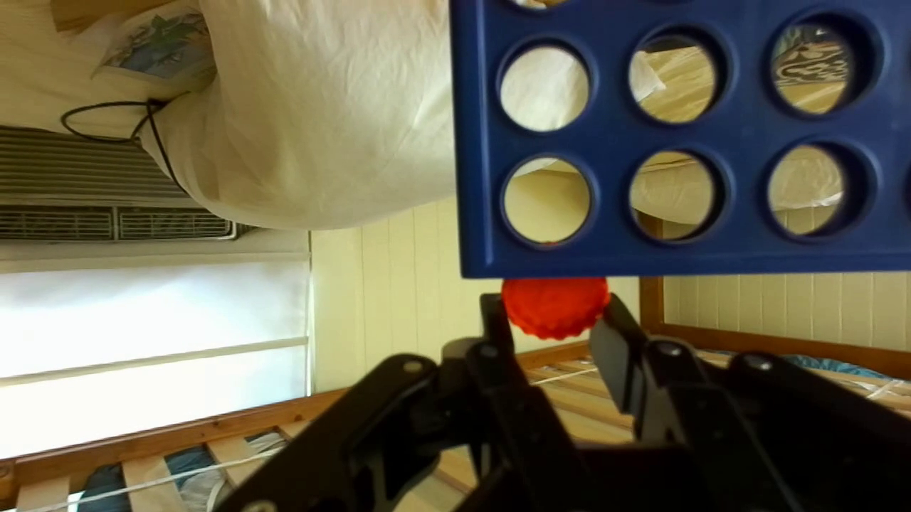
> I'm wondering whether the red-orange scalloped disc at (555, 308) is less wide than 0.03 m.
yes
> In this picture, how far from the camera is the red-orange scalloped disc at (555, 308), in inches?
around 6.1 in
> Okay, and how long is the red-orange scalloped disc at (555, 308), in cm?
around 3.0 cm
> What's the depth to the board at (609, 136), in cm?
around 14.3 cm
